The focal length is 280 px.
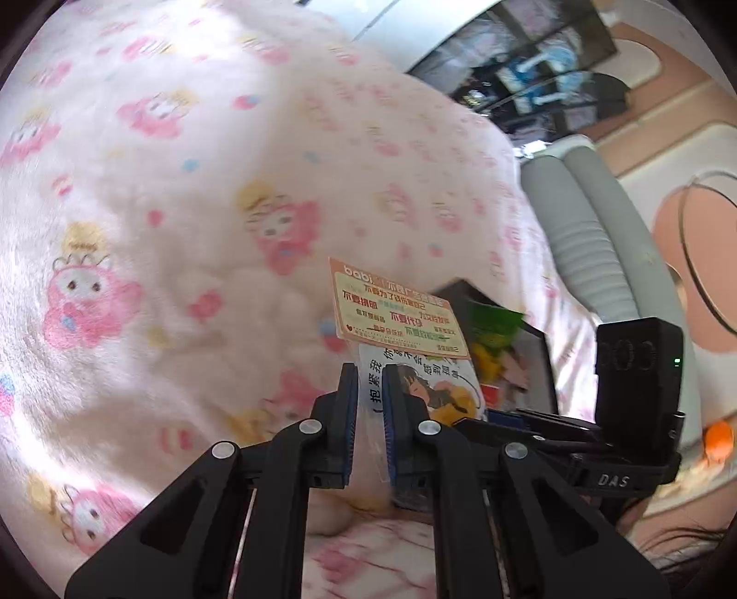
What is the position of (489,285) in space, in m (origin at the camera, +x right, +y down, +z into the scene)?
(0.260, -0.032, 0.555)

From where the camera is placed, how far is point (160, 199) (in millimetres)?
192

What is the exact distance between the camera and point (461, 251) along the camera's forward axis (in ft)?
1.713

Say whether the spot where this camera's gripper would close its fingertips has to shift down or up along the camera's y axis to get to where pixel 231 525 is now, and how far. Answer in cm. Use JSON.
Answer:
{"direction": "down", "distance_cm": 2.1}

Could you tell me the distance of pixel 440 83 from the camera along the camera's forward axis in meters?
1.429

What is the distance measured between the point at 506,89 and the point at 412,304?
84.91 inches

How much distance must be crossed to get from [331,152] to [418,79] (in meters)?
1.686

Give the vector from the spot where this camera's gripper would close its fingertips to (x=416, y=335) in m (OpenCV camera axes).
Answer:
(0.032, -0.013, 0.045)

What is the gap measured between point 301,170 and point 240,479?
1.050 feet

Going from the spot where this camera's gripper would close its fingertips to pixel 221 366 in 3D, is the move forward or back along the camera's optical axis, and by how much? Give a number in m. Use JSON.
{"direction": "forward", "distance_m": 0.063}

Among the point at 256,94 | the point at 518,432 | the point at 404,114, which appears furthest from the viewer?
the point at 404,114

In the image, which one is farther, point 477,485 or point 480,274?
point 480,274

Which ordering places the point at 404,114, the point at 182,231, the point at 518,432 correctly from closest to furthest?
the point at 518,432 → the point at 182,231 → the point at 404,114

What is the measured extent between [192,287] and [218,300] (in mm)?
25

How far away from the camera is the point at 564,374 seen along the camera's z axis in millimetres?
564

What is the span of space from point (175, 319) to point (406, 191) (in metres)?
0.419

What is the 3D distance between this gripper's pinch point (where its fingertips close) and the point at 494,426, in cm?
8.0

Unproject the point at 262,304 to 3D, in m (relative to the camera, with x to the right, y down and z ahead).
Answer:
(-0.090, 0.003, 0.237)

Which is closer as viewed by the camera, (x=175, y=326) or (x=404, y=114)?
(x=175, y=326)

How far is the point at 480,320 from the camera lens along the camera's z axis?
0.308 metres

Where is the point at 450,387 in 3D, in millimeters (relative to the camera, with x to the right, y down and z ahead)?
(53, 54, 165)

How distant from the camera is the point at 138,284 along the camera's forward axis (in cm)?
16.3

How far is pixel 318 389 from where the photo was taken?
0.786 feet

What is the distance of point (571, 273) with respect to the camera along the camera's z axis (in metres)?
0.892

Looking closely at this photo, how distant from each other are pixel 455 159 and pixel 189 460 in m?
0.895

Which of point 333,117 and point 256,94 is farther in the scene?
point 333,117

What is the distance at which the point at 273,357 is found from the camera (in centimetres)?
22.5
